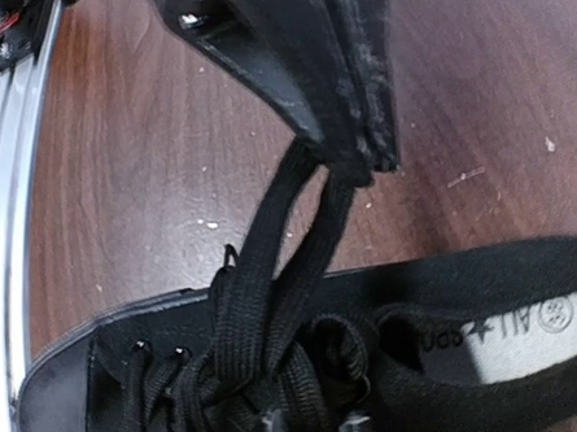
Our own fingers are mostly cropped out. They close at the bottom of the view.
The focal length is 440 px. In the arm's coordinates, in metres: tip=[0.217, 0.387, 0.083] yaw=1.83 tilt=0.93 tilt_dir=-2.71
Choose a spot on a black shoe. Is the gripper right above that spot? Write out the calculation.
Black shoe: at (140, 409)
Going straight down, the gripper lands at: (311, 428)
Offset right in the picture ≈ -0.063 m
Offset up in the picture ≈ 0.002 m
Picture right, in the arm's axes = (cos(yaw), sin(yaw)) = (cos(1.83), sin(1.83)) = (-0.256, 0.967)
Picture up, in the arm's axes = (-sin(yaw), cos(yaw)) = (-0.967, -0.256)
Move = offset right × picture right + offset up × picture up = -0.063 × (-0.256, 0.967) + 0.002 × (-0.967, -0.256) = (0.014, -0.061) m
Goal = tip + move = (0.217, 0.387) + (0.014, -0.061) = (0.231, 0.326) m
Length of the move = √(0.014² + (-0.061)²) = 0.063 m
Lined up (within 0.02 m)? 0.063 ≥ 0.02, so no
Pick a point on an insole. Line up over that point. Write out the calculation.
Insole: at (501, 348)
Going straight down, the gripper lands at: (311, 428)
Offset right in the picture ≈ 0.055 m
Offset up in the picture ≈ 0.021 m
Picture right, in the arm's axes = (cos(yaw), sin(yaw)) = (cos(1.83), sin(1.83)) = (-0.256, 0.967)
Picture up, in the arm's axes = (-sin(yaw), cos(yaw)) = (-0.967, -0.256)
Move = offset right × picture right + offset up × picture up = 0.055 × (-0.256, 0.967) + 0.021 × (-0.967, -0.256) = (-0.034, 0.048) m
Goal = tip + move = (0.217, 0.387) + (-0.034, 0.048) = (0.183, 0.435) m
Length of the move = √((-0.034)² + 0.048²) = 0.059 m
Already lined up (within 0.02 m)? 0.059 ≥ 0.02, so no
